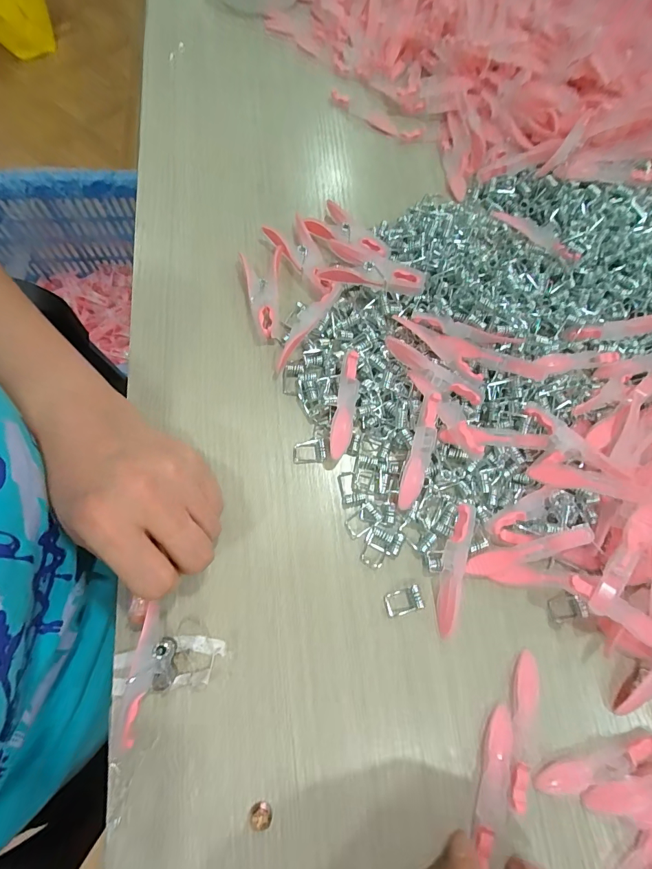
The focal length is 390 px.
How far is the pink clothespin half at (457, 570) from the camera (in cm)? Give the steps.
Edges: (465, 503), (441, 636)
Actual span ~ 8.4 cm
Apparent span = sqrt((465 - 441)**2 + (636 - 503)**2) = 135 px
Depth = focal length * actual span / apparent span = 390 * 8.4 / 135 = 24.3 cm
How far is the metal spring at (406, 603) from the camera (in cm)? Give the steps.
Edges: (384, 608), (421, 595)
Actual span ~ 2.4 cm
Apparent span = sqrt((421 - 384)**2 + (608 - 595)**2) = 39 px
Depth = focal length * actual span / apparent span = 390 * 2.4 / 39 = 24.0 cm
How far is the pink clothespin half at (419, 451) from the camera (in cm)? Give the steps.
Edges: (437, 393), (403, 511)
Actual span ~ 8.0 cm
Apparent span = sqrt((437 - 403)**2 + (511 - 393)**2) = 123 px
Depth = focal length * actual span / apparent span = 390 * 8.0 / 123 = 25.4 cm
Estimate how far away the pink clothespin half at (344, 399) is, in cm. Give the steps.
Edges: (356, 351), (336, 462)
Actual span ~ 7.7 cm
Apparent span = sqrt((356 - 336)**2 + (462 - 351)**2) = 113 px
Depth = focal length * actual span / apparent span = 390 * 7.7 / 113 = 26.6 cm
